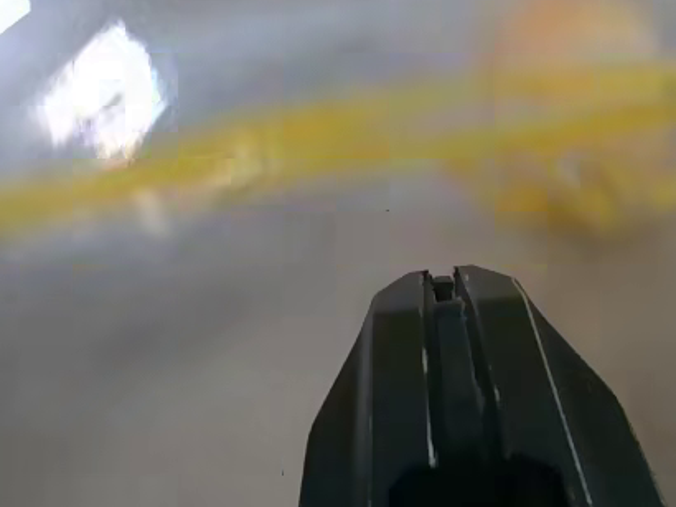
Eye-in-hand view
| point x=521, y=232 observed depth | 143 millimeters |
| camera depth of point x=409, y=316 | 75 millimeters |
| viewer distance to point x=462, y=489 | 62 millimeters |
